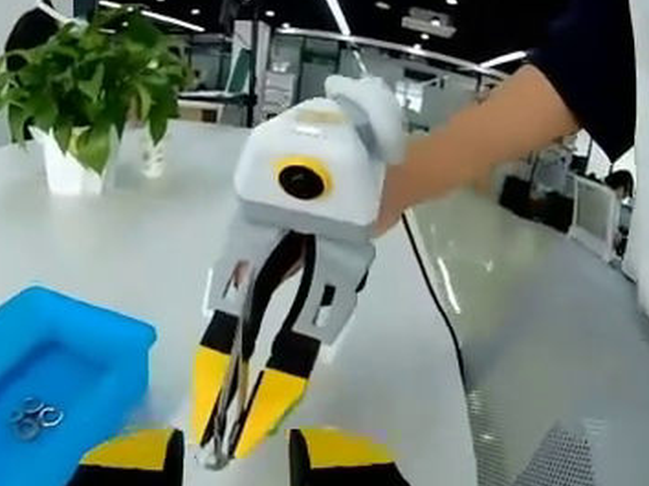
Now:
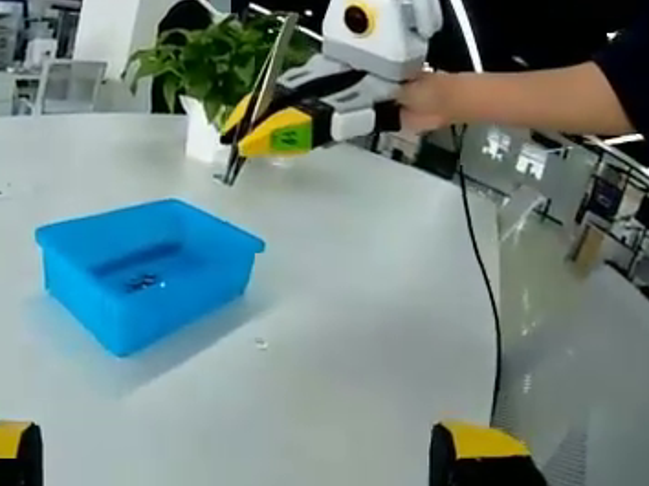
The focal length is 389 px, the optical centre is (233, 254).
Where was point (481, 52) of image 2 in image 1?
[342, 5]
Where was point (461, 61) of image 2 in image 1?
[318, 18]
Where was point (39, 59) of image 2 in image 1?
out of view
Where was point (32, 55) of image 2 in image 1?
out of view
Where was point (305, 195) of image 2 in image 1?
[188, 208]
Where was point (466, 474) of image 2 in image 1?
on the gripper
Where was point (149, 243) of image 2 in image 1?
[20, 348]
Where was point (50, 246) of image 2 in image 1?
out of view
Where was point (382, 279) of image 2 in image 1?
hidden
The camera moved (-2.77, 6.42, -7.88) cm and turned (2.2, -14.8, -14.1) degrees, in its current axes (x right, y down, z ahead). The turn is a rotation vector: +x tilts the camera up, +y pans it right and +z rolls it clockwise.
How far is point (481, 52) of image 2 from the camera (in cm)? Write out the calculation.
Match in image 1: (342, 5)
Lens distortion: too large to triangulate
Estimated depth ≈ 387.9 cm
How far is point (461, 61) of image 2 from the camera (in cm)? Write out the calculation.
Match in image 1: (318, 18)
Lens distortion: too large to triangulate
Estimated depth ≈ 419.5 cm
